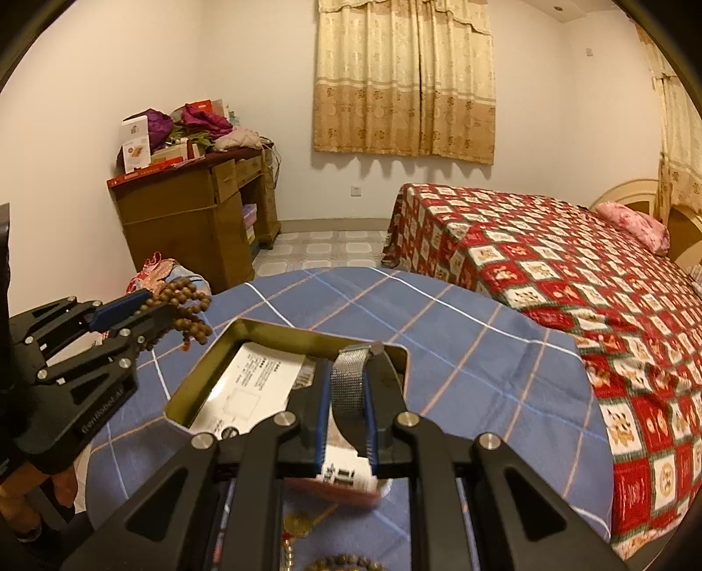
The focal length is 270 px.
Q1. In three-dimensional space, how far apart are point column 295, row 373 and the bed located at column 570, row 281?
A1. 0.566 meters

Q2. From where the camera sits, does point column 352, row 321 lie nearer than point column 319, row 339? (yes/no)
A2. No

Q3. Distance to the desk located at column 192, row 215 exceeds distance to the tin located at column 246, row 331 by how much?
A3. 0.690 meters

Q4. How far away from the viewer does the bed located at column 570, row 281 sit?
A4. 0.419 meters

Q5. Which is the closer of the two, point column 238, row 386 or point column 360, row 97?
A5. Point column 238, row 386

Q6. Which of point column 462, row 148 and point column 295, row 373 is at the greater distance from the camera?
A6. Point column 462, row 148

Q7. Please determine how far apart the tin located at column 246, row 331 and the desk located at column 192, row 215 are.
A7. 0.959 meters

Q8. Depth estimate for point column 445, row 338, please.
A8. 0.324 meters

